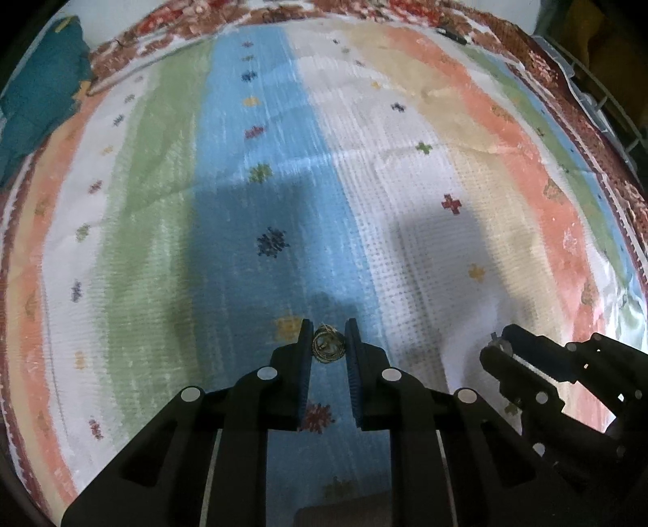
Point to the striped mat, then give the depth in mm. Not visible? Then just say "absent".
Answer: x=364, y=183, 181 mm
